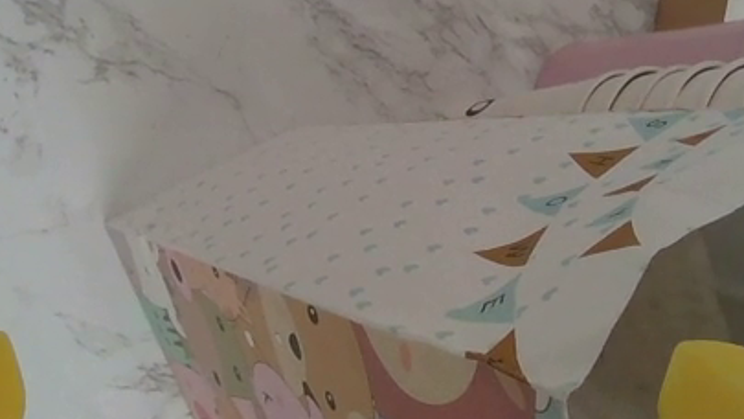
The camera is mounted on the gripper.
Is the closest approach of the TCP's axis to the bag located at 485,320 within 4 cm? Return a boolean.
True
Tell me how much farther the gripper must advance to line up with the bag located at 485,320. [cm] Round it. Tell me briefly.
Roughly 3 cm ahead of the tips.
